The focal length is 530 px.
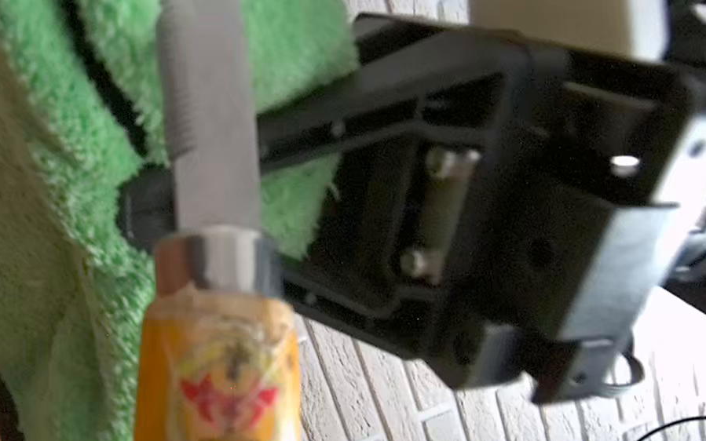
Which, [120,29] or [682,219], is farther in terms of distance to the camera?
[682,219]

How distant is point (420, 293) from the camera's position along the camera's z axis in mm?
123

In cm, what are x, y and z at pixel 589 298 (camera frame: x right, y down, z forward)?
(4.2, 1.5, 11.3)

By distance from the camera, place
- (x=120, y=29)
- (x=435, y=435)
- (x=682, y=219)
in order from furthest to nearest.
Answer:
(x=435, y=435), (x=682, y=219), (x=120, y=29)

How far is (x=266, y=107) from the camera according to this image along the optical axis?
0.11 metres

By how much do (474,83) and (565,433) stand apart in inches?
27.53

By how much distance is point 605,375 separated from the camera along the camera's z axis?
12.5 cm

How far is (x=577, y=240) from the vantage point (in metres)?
0.11

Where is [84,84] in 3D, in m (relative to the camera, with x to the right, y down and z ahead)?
(-0.044, -0.021, 0.083)

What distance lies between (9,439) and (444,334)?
110mm

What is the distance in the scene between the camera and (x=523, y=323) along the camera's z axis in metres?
0.12

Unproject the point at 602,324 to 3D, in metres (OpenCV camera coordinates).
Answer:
(0.046, 0.020, 0.117)

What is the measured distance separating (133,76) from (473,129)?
0.06 m

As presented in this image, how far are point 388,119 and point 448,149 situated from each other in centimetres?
1.3

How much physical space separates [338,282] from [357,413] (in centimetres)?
55.1

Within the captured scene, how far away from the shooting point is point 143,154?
92mm

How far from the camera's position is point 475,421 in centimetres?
68.0

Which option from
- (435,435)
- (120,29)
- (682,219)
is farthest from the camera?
(435,435)

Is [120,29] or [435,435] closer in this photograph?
[120,29]

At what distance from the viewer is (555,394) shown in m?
0.12

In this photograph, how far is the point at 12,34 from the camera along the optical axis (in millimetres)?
77
